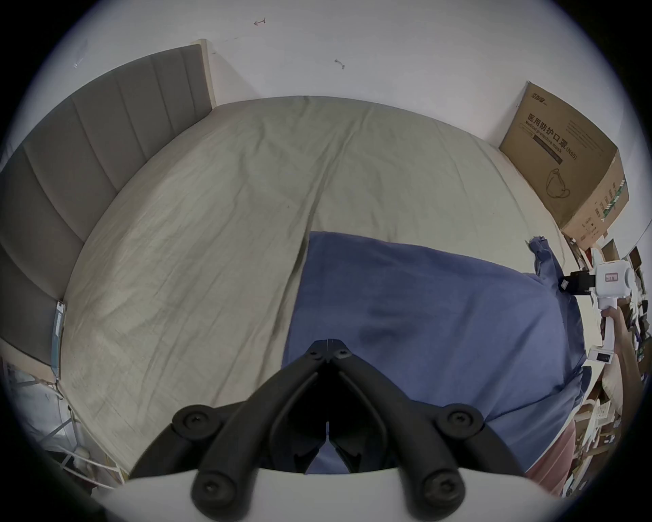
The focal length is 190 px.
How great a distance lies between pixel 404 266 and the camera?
214mm

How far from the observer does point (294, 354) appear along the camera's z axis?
15.9cm

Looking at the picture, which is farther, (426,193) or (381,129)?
(381,129)

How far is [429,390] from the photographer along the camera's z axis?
144 millimetres

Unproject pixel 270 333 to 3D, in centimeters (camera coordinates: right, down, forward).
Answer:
(-5.2, 6.7, 16.8)

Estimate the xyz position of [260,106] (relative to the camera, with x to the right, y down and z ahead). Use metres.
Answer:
(-0.243, -0.572, 0.533)

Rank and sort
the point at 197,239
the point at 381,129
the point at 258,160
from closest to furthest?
the point at 197,239, the point at 258,160, the point at 381,129

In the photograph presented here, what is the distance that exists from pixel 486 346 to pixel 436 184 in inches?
11.52

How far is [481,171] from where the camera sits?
1.308ft

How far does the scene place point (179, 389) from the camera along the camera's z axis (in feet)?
0.414

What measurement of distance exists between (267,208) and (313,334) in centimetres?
17.4

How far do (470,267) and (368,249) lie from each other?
0.499 ft

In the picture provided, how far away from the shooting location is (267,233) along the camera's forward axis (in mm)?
226

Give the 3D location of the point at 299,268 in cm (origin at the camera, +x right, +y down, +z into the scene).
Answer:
(-2.8, 0.7, 20.3)

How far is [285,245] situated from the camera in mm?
218

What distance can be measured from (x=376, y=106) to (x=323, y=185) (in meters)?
0.632

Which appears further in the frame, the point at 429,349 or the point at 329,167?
the point at 329,167

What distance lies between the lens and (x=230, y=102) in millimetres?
625

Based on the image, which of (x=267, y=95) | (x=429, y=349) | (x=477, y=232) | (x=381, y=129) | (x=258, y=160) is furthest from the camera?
(x=267, y=95)

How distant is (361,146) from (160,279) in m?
0.431

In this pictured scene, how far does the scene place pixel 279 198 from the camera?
0.259 metres

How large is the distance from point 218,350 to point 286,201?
0.669ft

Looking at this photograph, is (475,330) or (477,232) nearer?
(475,330)
